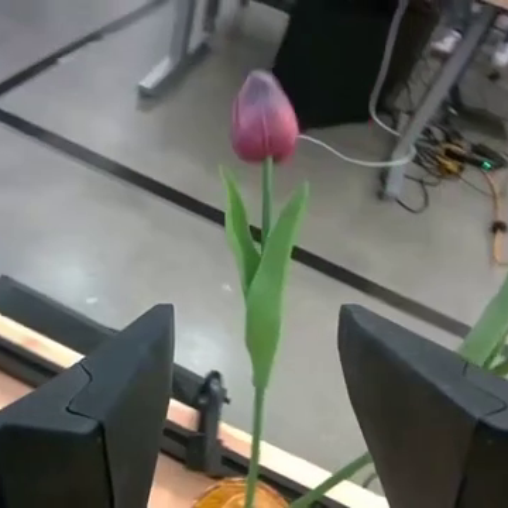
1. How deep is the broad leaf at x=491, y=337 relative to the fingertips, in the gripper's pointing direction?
0.056 m
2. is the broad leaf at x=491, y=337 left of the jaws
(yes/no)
no
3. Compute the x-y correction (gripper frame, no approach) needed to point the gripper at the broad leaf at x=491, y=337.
0.092 m to the right and 0.037 m down
